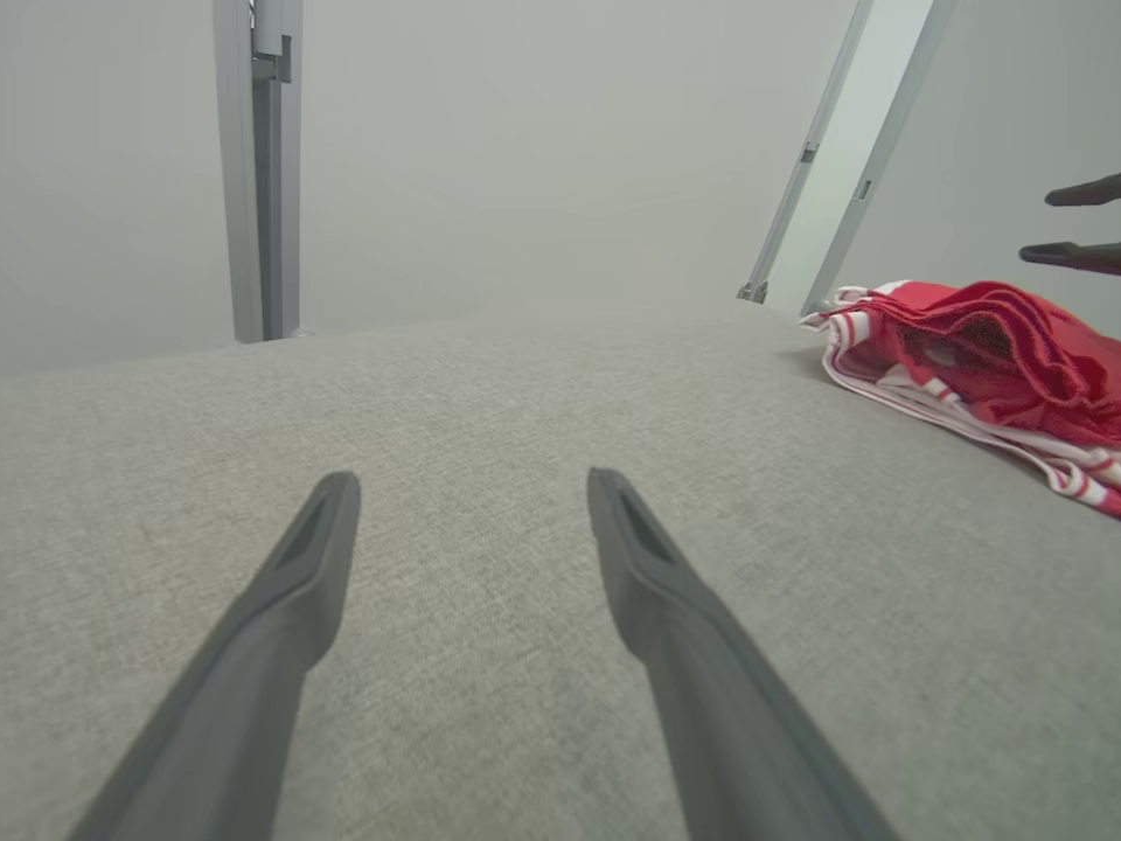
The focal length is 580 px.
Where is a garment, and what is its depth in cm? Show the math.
Position in the image: (1009, 352)
Edges: (981, 443), (1050, 302)
Apparent size = √((1050 − 981)² + (443 − 302)²) = 157 px
Real size ≈ 7.6 cm
Depth = focal length × real size ÷ apparent size = 580 × 7.6 ÷ 157 = 28.1 cm
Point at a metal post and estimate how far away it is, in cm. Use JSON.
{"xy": [266, 162], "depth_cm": 51.3}
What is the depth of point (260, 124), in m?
0.496
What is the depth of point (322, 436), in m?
0.200
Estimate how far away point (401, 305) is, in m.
0.676
